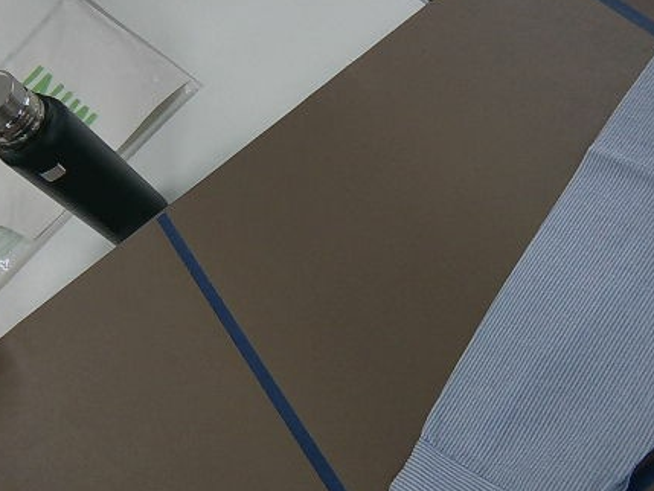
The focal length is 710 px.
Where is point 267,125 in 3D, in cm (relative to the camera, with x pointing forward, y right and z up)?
(77.1, -6.4, 12.9)

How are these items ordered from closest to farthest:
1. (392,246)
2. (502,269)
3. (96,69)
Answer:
(502,269) → (392,246) → (96,69)

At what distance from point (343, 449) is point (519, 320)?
14.8cm

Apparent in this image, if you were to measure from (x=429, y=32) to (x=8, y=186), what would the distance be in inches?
20.80

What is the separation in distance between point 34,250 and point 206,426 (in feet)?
1.239

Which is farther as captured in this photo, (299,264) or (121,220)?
(121,220)

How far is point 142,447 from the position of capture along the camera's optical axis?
534mm

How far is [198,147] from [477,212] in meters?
0.374

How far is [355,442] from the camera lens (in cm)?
48.3

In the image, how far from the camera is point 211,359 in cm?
54.8

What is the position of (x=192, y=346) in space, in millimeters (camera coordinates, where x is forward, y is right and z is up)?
(558, -105, -79)

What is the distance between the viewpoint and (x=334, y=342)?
0.520 m

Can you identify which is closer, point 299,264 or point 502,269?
point 502,269

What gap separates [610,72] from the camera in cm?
54.3

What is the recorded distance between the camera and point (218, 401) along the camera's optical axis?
530 millimetres

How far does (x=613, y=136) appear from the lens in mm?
518

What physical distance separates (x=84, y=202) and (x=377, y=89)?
0.281m

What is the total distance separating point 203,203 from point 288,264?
106 millimetres

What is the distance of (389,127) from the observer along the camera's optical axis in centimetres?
58.7

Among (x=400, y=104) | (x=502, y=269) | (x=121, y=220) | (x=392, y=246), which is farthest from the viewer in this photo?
(x=121, y=220)

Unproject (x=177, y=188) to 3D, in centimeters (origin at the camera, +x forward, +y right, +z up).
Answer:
(77.3, -16.1, 6.2)

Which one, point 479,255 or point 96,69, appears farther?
point 96,69

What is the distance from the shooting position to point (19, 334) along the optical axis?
617 mm
